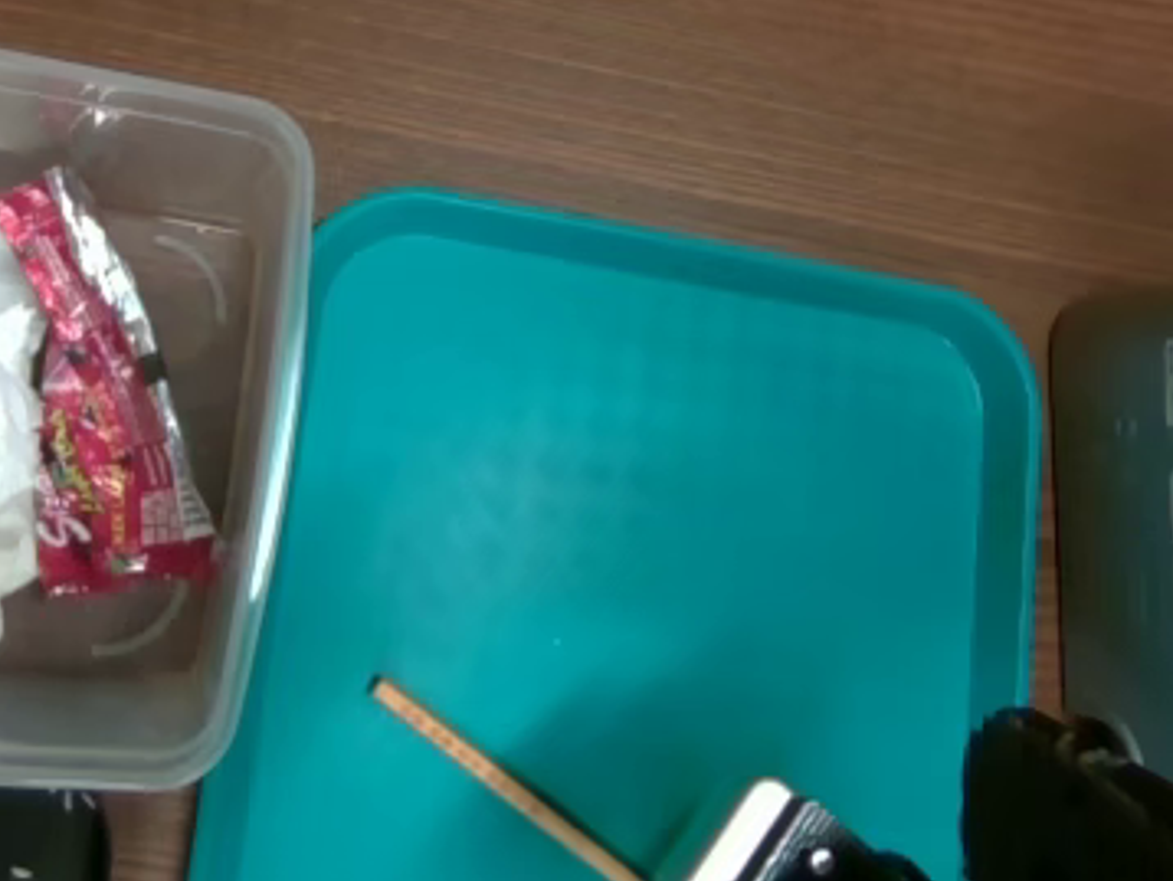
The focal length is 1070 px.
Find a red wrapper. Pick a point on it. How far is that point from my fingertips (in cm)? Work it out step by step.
Where the fingertips would meet: at (450, 750), depth ≈ 9.5 cm
Red wrapper: at (126, 532), depth ≈ 34.9 cm
Forward = object depth − fingertip depth = 34.9 − 9.5 = 25.4 cm
Right of the fingertips ≈ -10.9 cm
Down from the fingertips ≈ 1.8 cm
Distance = √(forward² + right² + down²) = √(25.4² + (-10.9)² + 1.8²) = 27.7 cm
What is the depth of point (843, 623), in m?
0.41
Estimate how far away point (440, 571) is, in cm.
38.5
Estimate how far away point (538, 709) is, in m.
0.39
